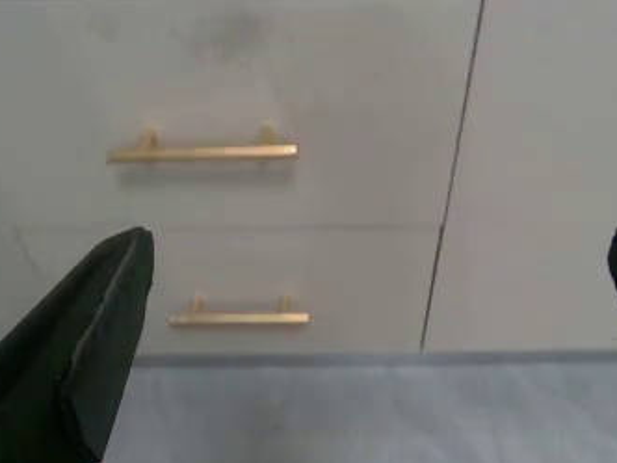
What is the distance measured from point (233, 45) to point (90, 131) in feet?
0.48

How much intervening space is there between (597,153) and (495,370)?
35.0cm

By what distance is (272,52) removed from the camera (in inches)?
17.77

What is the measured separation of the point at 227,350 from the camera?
30.18 inches

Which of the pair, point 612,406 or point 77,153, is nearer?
point 77,153

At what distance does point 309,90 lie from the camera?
1.560ft

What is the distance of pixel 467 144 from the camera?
1.691 feet

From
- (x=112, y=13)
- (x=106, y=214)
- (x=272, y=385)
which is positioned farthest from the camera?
(x=272, y=385)

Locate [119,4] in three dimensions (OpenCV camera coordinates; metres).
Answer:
(-0.127, -0.154, 0.423)

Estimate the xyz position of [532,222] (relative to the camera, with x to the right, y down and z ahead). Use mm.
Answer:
(222, -9, 589)

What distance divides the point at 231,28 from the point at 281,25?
3.5cm

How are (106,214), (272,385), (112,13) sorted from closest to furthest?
1. (112,13)
2. (106,214)
3. (272,385)

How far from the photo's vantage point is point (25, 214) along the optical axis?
0.59 meters

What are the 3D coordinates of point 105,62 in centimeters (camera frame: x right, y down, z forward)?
(-14.9, -12.4, 45.7)

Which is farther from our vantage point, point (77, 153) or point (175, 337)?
point (175, 337)

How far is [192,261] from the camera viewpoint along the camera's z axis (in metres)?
0.64

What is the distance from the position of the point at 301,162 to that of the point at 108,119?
6.35 inches

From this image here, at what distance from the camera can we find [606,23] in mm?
428

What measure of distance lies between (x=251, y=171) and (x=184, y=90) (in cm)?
9.9

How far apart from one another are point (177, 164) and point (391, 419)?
0.41 meters

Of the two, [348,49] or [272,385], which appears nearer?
[348,49]

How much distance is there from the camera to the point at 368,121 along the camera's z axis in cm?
49.9

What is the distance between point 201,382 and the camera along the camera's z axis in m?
0.79
